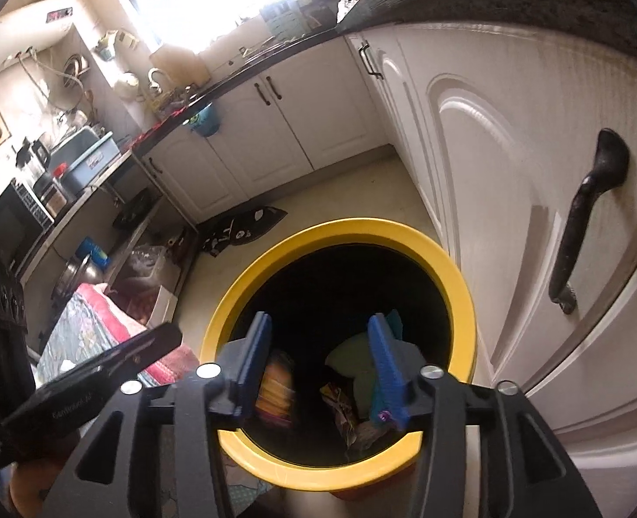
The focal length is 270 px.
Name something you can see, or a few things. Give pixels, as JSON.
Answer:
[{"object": "blurred orange-pink wrapper", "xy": [274, 390]}]

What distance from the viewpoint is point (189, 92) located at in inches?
49.13

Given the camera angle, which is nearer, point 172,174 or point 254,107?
point 254,107

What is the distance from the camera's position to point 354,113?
1108mm

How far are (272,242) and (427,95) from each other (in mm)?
1051

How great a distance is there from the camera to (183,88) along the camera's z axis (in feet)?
4.379

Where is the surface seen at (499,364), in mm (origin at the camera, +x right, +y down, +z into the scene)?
(270, 159, 311)

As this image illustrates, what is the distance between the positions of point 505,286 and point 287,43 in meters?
1.432

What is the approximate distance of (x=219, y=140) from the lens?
1196mm

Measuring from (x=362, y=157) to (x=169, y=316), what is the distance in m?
1.250

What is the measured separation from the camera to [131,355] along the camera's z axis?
0.371 ft

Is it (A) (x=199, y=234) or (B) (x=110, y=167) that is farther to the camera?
(A) (x=199, y=234)

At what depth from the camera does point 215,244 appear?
4.869ft

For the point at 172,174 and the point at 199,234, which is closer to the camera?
the point at 172,174

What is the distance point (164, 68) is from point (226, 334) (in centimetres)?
188.6

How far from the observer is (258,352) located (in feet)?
0.309

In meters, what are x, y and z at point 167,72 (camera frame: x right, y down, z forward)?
(-1.001, -1.220, 1.242)

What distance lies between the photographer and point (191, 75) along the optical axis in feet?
4.293
